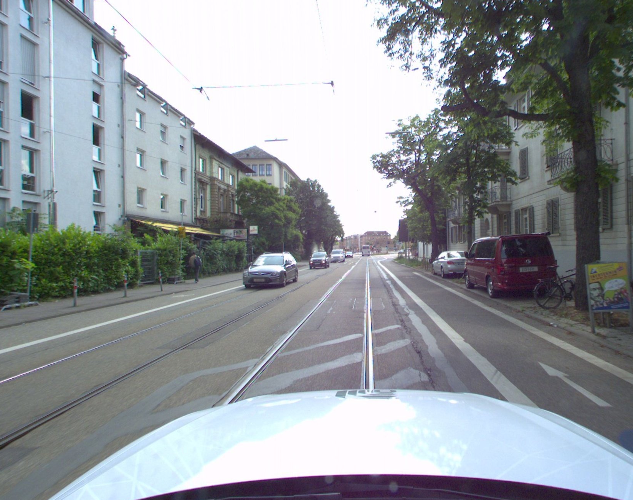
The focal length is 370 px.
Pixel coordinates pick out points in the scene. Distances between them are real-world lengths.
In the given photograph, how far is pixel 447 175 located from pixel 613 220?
6743 millimetres

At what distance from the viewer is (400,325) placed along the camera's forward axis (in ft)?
23.8

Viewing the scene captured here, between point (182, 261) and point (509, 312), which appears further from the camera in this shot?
point (182, 261)

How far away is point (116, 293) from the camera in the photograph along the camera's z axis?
1656 centimetres

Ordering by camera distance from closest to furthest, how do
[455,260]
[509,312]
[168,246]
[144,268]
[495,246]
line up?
[509,312]
[495,246]
[455,260]
[144,268]
[168,246]

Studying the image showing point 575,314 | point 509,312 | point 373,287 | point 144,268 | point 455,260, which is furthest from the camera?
point 144,268

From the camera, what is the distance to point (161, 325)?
27.7ft

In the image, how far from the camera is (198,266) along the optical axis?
72.2 feet

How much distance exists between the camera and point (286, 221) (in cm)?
4356

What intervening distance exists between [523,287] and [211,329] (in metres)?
8.62

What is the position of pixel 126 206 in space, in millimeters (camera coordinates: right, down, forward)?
(-13011, -3014, 27917)

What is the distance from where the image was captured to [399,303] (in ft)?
34.4

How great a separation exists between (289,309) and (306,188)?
6045cm

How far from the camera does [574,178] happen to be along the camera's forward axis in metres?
7.66

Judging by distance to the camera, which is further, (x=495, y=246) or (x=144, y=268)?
(x=144, y=268)

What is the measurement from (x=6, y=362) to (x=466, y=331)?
7.27 metres

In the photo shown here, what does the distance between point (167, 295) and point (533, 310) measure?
13.3 m

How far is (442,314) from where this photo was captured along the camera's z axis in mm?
8642

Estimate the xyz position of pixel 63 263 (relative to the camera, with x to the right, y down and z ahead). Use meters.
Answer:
(-8.95, 0.47, 14.67)

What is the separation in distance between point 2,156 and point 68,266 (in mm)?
8727

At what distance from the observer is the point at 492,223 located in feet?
84.5

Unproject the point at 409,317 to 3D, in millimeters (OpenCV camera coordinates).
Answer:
(2101, 1482, 8115)
